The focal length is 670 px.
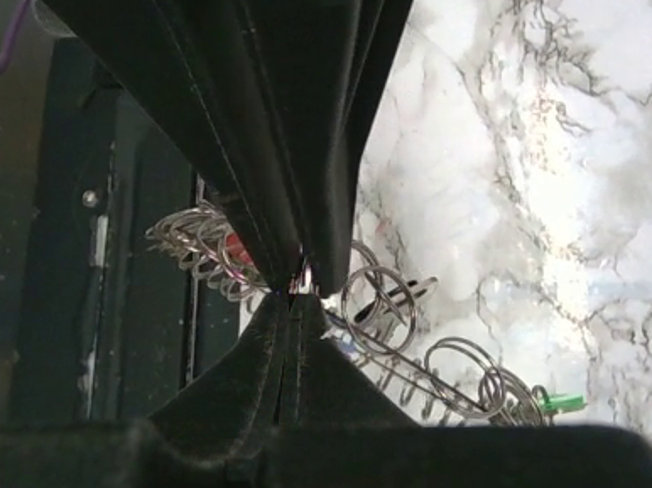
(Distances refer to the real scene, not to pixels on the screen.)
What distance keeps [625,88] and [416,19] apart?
0.14 meters

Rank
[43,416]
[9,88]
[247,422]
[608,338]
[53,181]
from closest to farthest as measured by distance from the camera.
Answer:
[247,422], [608,338], [43,416], [53,181], [9,88]

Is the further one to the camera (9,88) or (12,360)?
(9,88)

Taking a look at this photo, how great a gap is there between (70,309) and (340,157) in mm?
368

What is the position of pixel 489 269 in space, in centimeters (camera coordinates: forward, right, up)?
(38.9, 9.5, -1.5)

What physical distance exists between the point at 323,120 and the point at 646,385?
31.5 cm

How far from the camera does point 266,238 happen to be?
131mm

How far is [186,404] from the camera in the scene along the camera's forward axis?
0.283ft

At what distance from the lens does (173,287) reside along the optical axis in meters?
0.43

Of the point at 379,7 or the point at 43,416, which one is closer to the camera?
the point at 379,7

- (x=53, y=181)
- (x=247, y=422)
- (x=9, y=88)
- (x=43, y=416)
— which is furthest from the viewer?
(x=9, y=88)

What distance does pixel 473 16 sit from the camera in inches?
16.91

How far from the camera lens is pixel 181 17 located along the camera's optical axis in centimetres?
9.1

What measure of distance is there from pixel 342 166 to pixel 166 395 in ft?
1.06

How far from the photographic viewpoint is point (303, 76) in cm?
9.9

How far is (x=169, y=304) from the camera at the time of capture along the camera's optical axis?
1.421 feet

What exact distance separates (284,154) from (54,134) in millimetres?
425

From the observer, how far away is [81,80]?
19.37 inches

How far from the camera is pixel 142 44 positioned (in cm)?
9.6

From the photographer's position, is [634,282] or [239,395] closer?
[239,395]

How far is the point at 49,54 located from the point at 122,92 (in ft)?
0.27

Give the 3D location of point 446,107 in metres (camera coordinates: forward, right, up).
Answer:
(0.419, 0.077, 0.087)

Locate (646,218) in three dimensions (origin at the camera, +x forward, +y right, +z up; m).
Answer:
(0.374, 0.181, 0.014)
